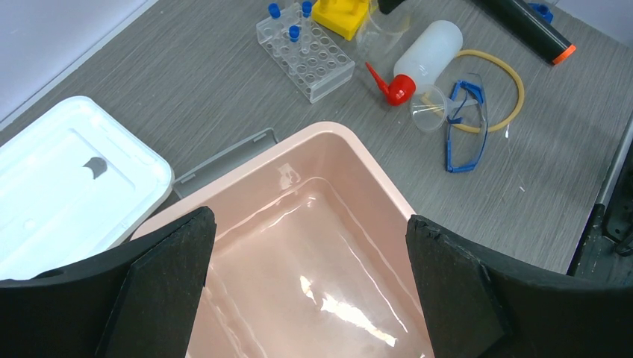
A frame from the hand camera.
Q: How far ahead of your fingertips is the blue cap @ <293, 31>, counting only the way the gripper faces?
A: To be level with the blue cap @ <293, 31>, the gripper must still advance 0.313 metres.
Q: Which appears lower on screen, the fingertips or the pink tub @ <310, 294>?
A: In the image, the pink tub @ <310, 294> appears lower than the fingertips.
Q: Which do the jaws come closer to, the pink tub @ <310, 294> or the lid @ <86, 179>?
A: Given the pink tub @ <310, 294> and the lid @ <86, 179>, the closer one to the gripper is the pink tub.
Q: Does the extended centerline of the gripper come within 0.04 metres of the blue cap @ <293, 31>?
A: Nope.
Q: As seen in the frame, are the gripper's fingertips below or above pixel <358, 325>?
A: In the frame, the gripper's fingertips are above pixel <358, 325>.
